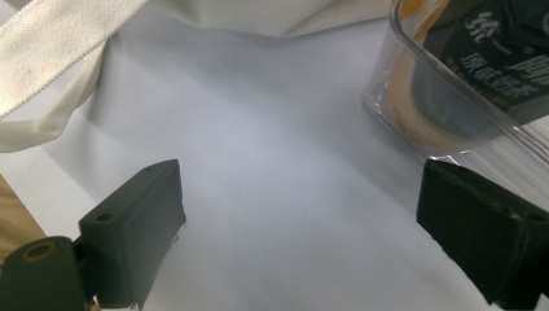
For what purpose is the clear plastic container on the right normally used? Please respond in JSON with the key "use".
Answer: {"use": "holding or storing items"}
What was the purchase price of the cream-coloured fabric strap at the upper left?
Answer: The purchase price of the strap cannot be determined from the photo.
how far away is the strap located at [57, 58] from the spot at pixel [271, 29]
I need it in millimeters. Reply in plain English.
Answer: They're about 97 mm apart.
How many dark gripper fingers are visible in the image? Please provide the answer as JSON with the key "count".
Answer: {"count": 2}
Could you figure out which of the spot at pixel [13, 171] and the strap located at [57, 58] is farther away? Reply in plain English.
Answer: The spot at pixel [13, 171] is farther.
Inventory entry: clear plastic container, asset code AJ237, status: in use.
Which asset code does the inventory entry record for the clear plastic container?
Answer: The recorded asset code is AJ237.
